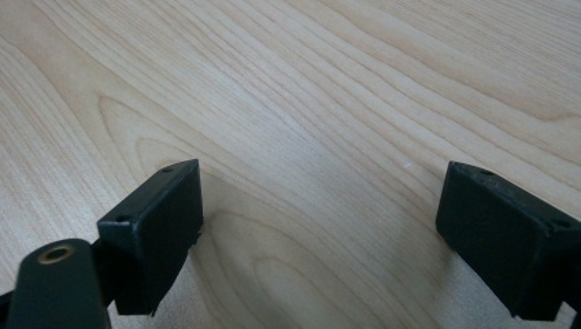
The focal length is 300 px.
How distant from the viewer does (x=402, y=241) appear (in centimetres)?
9.8

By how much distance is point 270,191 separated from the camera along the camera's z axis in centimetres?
10.7

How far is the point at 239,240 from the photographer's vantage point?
99 millimetres

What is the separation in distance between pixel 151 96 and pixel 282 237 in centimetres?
8.4

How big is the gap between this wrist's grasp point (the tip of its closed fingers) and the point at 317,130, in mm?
21

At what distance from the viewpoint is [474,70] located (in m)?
0.134

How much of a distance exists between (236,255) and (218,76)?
80mm

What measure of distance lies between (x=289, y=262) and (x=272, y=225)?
0.045 ft

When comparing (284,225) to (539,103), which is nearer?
(284,225)

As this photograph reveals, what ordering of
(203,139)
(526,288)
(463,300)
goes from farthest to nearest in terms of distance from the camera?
(203,139) > (463,300) > (526,288)

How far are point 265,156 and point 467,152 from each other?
78mm

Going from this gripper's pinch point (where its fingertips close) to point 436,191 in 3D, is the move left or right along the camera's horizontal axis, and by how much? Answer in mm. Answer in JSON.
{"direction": "right", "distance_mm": 44}

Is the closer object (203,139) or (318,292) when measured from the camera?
(318,292)

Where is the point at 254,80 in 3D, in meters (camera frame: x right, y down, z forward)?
(-0.016, -0.037, 0.132)

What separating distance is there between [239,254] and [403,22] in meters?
0.135

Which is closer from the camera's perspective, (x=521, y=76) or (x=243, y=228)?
(x=243, y=228)

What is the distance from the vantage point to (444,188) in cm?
8.6

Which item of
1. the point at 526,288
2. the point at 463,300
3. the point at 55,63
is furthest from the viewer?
the point at 55,63

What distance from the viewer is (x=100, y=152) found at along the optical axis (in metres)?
0.115

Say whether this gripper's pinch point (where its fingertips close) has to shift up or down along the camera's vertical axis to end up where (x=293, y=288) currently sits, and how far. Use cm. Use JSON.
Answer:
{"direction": "down", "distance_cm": 3.2}

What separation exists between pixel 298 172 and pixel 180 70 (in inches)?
2.92

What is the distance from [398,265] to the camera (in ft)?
0.312

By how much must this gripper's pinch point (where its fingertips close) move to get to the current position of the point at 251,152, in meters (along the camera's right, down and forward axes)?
(-0.024, -0.011, 0.002)

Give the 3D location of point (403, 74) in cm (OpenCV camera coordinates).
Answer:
(5.1, -4.0, 13.3)

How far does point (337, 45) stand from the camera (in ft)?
0.465

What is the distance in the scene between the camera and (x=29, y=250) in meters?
0.098

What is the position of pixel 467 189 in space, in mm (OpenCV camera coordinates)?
(46, 7, 77)
